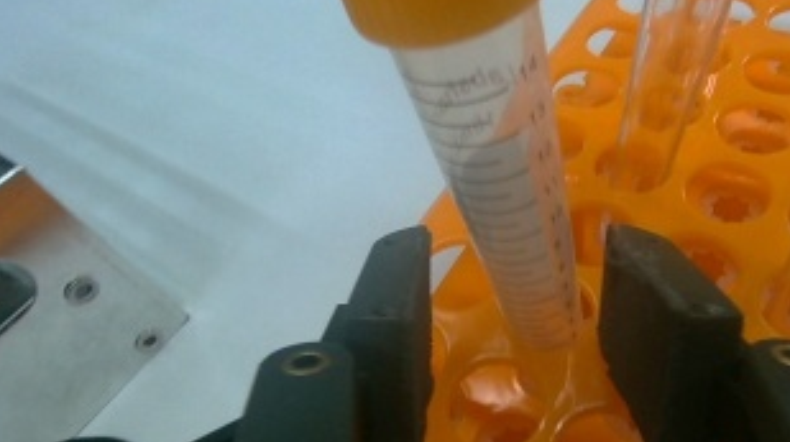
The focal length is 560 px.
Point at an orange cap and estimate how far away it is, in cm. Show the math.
Location: (415, 8)
Edges: (348, 10), (522, 10)
Size in pixels = 522 - 348 = 174 px
True size ≈ 1.5 cm
Depth = focal length * true size / size in pixels = 560 * 1.5 / 174 = 4.8 cm
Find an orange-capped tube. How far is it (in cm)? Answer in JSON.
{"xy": [456, 21], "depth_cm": 4.8}
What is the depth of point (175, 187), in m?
0.23
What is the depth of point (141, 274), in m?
0.17
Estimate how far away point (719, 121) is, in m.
0.14
